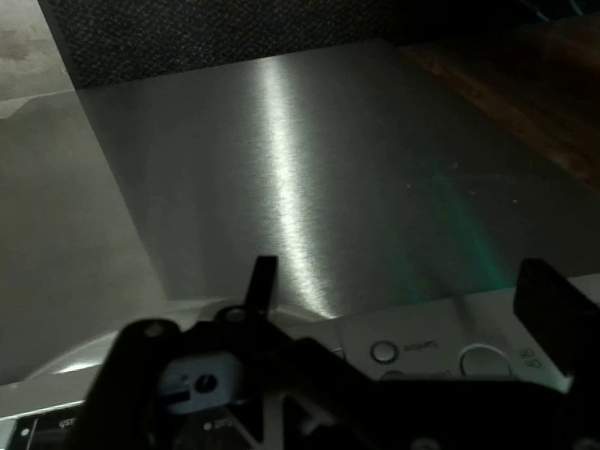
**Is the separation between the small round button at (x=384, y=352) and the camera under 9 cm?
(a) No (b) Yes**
a

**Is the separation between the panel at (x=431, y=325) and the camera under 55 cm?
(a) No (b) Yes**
b

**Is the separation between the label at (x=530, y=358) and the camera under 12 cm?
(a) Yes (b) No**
b

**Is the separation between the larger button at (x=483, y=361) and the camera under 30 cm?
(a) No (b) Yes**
b

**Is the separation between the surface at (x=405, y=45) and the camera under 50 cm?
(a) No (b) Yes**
a

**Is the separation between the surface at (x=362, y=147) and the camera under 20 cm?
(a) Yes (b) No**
b

